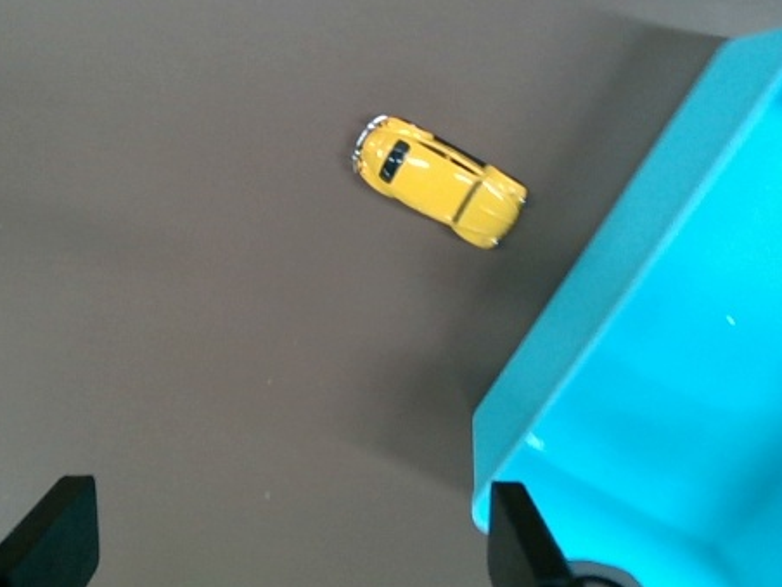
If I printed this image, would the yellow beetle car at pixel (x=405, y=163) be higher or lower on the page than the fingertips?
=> The yellow beetle car at pixel (x=405, y=163) is higher in the image.
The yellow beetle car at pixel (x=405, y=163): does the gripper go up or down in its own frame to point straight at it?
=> In the gripper frame, pointing straight at the yellow beetle car at pixel (x=405, y=163) requires the gripper to move up.
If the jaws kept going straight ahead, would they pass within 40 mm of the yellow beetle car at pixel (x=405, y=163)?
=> no
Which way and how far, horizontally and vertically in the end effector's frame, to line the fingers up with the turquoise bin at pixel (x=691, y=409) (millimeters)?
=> To center the turquoise bin at pixel (x=691, y=409) on the tool axis, the gripper moves 251 mm to the right and 81 mm down.
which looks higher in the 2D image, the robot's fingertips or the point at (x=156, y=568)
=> The robot's fingertips are higher in the 2D image.
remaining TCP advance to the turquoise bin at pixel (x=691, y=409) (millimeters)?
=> 281 mm in the pointing direction.
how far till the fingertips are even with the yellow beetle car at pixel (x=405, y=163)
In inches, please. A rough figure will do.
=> The yellow beetle car at pixel (x=405, y=163) is 9 in ahead.
